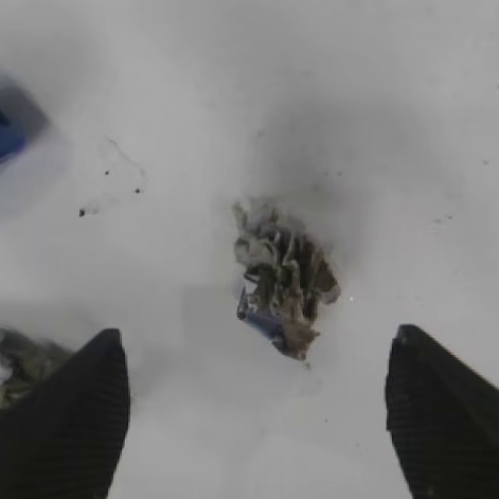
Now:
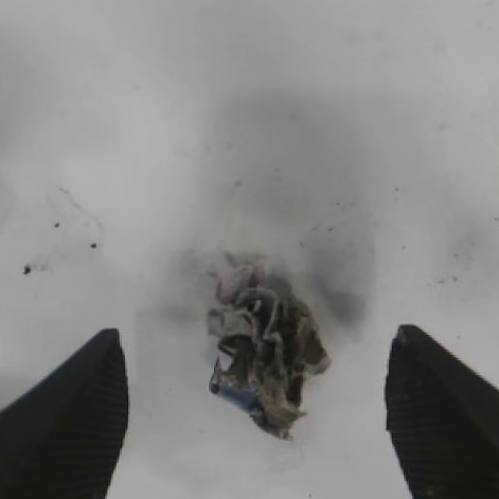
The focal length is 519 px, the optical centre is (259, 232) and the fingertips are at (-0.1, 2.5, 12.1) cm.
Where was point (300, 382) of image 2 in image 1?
[314, 302]
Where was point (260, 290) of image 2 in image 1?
[279, 225]
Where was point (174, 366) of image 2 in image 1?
[205, 296]
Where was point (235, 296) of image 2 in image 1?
[258, 229]
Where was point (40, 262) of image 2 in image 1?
[93, 205]
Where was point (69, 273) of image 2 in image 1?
[116, 216]
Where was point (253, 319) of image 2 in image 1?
[274, 248]
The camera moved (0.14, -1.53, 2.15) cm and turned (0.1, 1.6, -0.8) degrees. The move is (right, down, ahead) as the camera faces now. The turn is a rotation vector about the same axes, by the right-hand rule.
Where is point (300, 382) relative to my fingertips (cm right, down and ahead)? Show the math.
Same point in image 1: (314, 302)
Lens distortion: small
With the camera's turn undone = (314, 302) rotated by (-0.1, -1.6, 0.8) degrees = (298, 303)
Disparity in y = 303 − 382 = -79 px
Pixels from centre = 303 − 232 = 71 px
Depth = (focal length × move down − pixels from centre × move ahead) / disparity = (519 × (-1.53) − 71 × 2.15) / (-79) = (-794.07 − 152.65) / (-79) = -946.72 / (-79) = 12.0 cm
Right of the camera = (x − centre x) × depth / focal length = (300 − 259) × 12.0 / 519 = 0.9 cm
Down from the camera = (y − centre y) × depth / focal length = (382 − 232) × 12.0 / 519 = 3.5 cm
From the fingertips = (right, down, depth) − fingertips = (0.9, 3.5, 12.0) − (-0.1, 2.5, 12.1) = (1.0, 1.0, -0.1) cm
Between the fingers? yes
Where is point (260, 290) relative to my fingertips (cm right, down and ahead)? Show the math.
Same point in image 1: (279, 225)
Lens distortion: small
With the camera's turn undone = (279, 225) rotated by (-0.1, -1.6, 0.8) degrees = (265, 226)
Disparity in y = 226 − 290 = -64 px
Pixels from centre = 226 − 232 = -6 px
Depth = (focal length × move down − pixels from centre × move ahead) / disparity = (519 × (-1.53) − (-6) × 2.15) / (-64) = (-794.07 − (-12.9)) / (-64) = -781.17 / (-64) = 12.2 cm
Right of the camera = (x − centre x) × depth / focal length = (260 − 259) × 12.2 / 519 = 0.0 cm
Down from the camera = (y − centre y) × depth / focal length = (290 − 232) × 12.2 / 519 = 1.4 cm
From the fingertips = (right, down, depth) − fingertips = (0.0, 1.4, 12.2) − (-0.1, 2.5, 12.1) = (0.1, -1.1, 0.1) cm
Between the fingers? maybe
